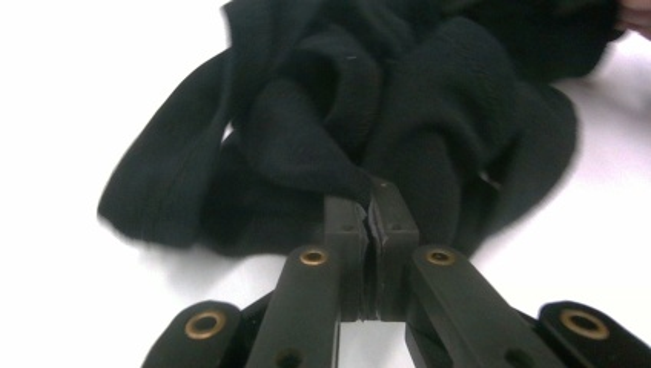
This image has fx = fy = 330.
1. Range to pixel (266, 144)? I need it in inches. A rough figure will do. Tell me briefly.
Close to 5 inches.
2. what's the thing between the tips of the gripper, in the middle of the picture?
it's a piece of dark, soft-looking fabric.
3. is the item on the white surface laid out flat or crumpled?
crumpled
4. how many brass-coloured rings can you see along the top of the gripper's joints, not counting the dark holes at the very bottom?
four
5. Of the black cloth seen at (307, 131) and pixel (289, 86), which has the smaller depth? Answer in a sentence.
That would be the black cloth seen at (307, 131).
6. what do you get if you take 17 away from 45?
45 minus 17 is 28.
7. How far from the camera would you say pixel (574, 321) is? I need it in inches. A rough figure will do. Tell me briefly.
Depth: 2 inches.
